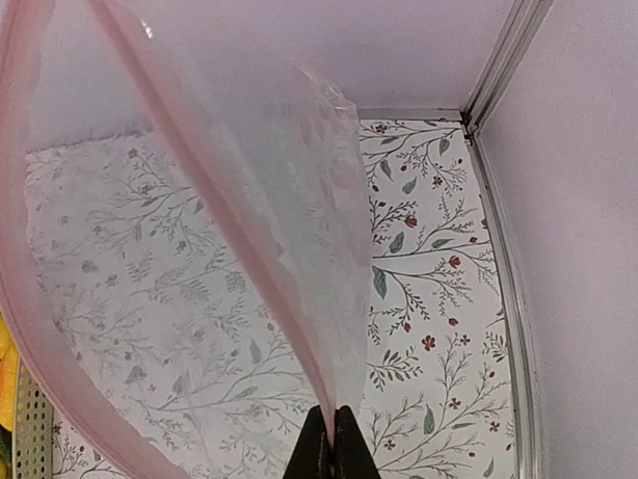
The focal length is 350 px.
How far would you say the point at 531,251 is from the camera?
0.40m

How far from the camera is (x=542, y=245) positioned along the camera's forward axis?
37.7 cm

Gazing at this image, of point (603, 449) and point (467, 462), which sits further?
point (467, 462)

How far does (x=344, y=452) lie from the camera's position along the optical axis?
68 millimetres

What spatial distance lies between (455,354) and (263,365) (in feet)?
0.72

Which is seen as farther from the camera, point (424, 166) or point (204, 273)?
point (424, 166)

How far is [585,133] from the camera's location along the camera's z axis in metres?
0.29

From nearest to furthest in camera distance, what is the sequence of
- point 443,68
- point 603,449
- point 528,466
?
point 603,449, point 528,466, point 443,68

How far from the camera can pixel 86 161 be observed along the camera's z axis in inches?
18.46

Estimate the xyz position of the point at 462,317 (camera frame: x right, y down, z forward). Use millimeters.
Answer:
(170, 93, 390)

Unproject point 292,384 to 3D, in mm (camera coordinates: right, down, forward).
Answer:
(-29, 158, 362)

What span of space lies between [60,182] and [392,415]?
576mm

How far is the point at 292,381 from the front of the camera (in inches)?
14.31

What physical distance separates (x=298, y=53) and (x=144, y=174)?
0.883 ft

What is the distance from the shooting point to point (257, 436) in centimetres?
33.9

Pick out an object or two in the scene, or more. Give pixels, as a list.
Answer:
- zipper [200, 188]

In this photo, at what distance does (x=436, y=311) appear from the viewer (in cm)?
39.3

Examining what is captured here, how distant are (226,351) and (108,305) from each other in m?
0.17
